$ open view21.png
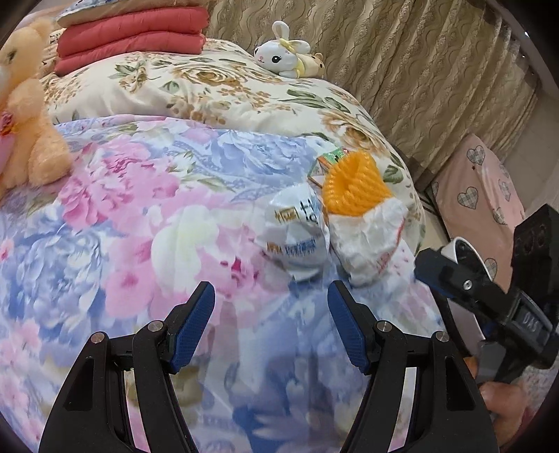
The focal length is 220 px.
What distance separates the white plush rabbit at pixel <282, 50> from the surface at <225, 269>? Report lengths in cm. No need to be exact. 69 cm
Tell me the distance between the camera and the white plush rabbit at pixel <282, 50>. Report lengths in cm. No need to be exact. 51 cm
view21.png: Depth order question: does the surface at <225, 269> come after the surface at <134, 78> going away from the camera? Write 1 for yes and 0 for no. 0
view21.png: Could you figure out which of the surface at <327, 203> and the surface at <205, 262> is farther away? The surface at <327, 203>
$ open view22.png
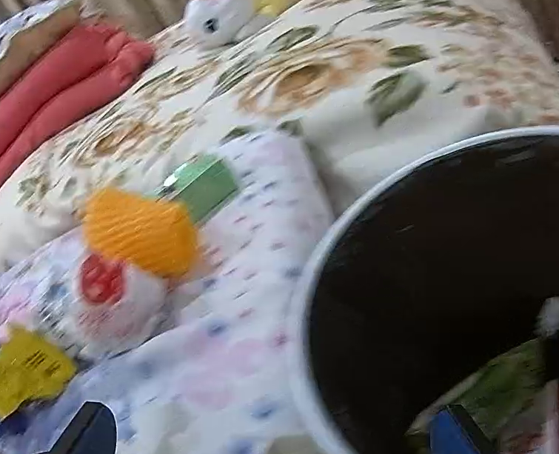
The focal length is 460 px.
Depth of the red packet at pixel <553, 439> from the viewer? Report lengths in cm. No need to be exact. 20 cm
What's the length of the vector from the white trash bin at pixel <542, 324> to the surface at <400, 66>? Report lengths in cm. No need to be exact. 28 cm
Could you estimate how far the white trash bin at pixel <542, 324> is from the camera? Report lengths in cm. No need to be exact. 26 cm
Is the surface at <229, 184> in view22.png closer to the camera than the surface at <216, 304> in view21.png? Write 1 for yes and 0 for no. 0
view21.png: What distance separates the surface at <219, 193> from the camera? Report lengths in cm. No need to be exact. 20 cm
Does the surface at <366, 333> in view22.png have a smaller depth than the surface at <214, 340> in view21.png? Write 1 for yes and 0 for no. 0
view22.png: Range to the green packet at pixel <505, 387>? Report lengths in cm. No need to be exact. 24 cm
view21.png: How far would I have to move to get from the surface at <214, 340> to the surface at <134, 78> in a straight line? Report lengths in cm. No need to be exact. 51 cm
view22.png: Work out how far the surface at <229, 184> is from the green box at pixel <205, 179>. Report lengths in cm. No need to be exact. 2 cm
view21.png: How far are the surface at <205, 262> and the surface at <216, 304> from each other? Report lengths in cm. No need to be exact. 3 cm
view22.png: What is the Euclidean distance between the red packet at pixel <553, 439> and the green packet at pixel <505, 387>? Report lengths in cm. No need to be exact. 5 cm
